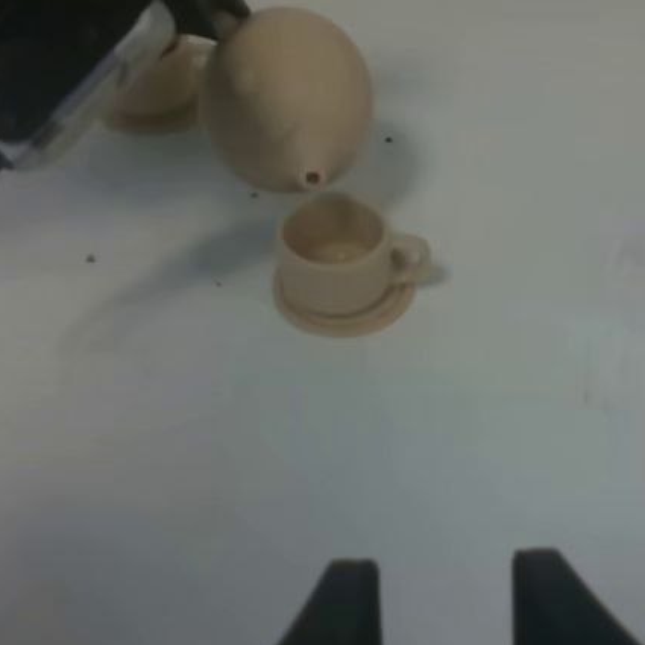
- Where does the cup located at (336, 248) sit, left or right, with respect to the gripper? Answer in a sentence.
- Measured against the claw, the cup located at (336, 248) lies left.
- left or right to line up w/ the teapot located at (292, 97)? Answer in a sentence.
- With the gripper as reference, the teapot located at (292, 97) sits to the left.
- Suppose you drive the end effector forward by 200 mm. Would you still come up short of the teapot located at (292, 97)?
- yep
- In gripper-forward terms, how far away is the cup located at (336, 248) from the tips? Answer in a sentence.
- The forward offset of the cup located at (336, 248) from the gripper's fingertips along the gripper's pointing direction is 36 cm.
